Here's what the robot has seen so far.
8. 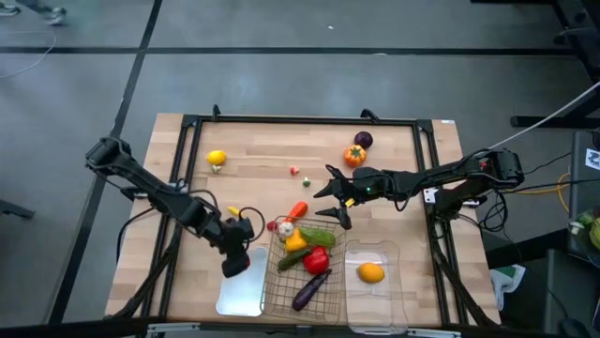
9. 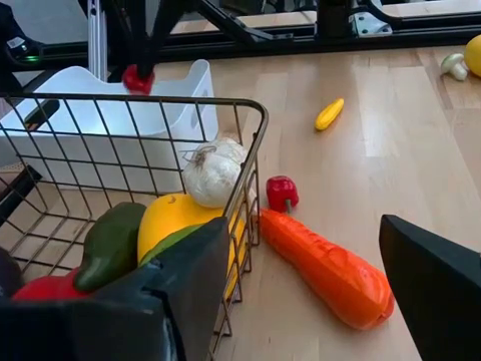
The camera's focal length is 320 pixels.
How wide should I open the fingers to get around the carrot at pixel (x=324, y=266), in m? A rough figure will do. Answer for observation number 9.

About 0.04 meters across.

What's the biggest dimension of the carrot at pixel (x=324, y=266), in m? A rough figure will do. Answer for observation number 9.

close to 0.12 meters

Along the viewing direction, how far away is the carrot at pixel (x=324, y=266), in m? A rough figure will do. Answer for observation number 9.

Around 0.23 meters.

